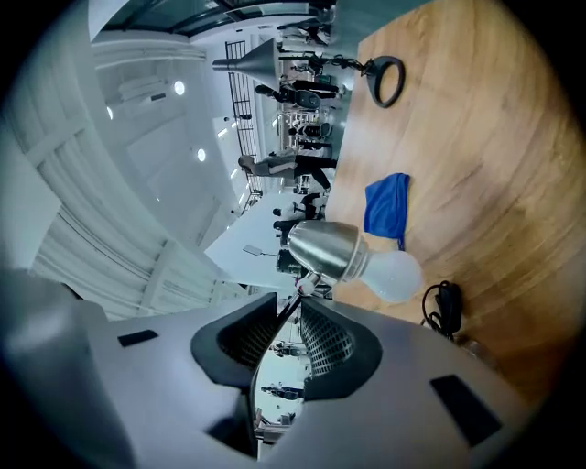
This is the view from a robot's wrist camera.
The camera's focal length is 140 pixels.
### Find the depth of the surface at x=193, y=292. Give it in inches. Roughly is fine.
around 92 in

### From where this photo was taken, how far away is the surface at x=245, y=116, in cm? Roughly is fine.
around 419 cm

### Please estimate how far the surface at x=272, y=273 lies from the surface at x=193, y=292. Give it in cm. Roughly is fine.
around 177 cm

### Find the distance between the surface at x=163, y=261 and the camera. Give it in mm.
around 1547 mm

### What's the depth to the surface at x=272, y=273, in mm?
around 3227 mm

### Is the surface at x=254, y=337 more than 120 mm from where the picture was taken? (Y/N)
N

